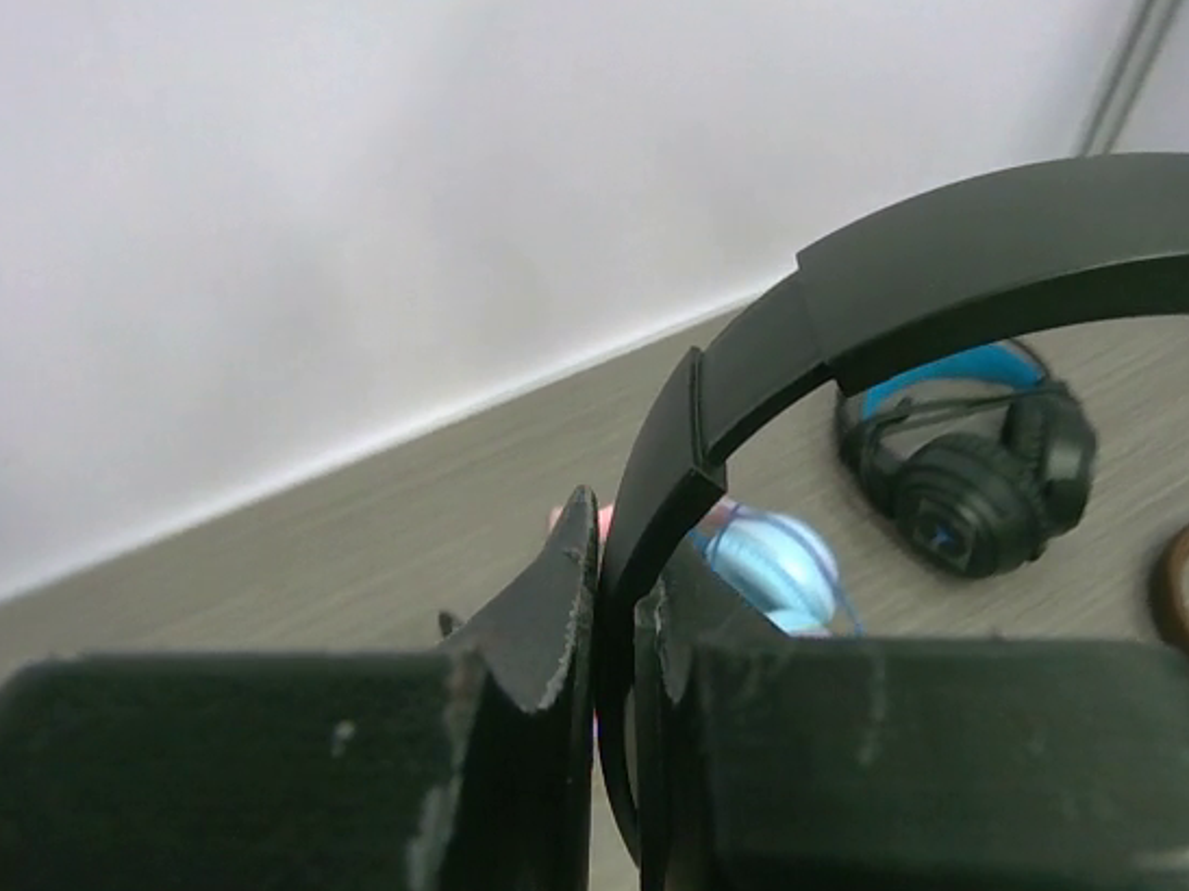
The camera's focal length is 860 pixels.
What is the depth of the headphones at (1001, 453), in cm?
57.3
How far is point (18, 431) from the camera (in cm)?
54.1
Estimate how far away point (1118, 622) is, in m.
0.579
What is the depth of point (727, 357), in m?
0.092
